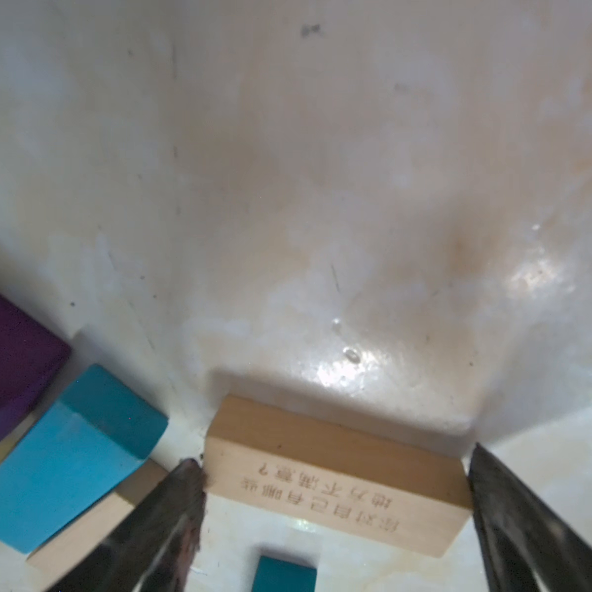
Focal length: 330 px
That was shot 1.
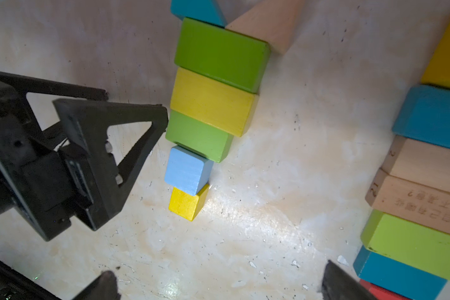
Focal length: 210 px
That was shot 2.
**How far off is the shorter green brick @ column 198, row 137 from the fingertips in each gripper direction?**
0.019 m left, 0.027 m up, 0.094 m forward

